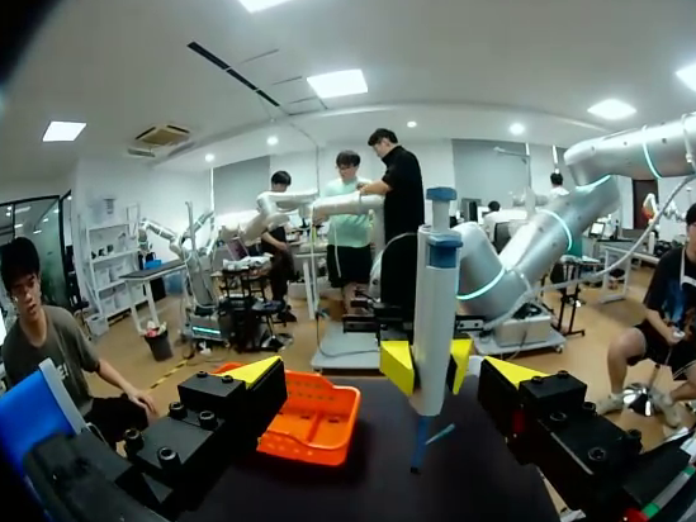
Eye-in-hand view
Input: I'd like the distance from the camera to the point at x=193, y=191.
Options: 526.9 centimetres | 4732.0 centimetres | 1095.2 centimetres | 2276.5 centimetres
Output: 526.9 centimetres
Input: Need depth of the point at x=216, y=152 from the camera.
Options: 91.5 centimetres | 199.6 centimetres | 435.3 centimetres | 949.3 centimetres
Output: 435.3 centimetres
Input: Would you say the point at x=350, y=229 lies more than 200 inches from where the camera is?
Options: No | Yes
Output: No
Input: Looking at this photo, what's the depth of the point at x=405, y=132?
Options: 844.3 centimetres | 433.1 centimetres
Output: 433.1 centimetres
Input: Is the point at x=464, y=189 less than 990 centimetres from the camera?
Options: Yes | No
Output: Yes
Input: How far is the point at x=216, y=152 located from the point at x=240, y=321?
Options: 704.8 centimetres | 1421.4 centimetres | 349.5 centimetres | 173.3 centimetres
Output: 349.5 centimetres
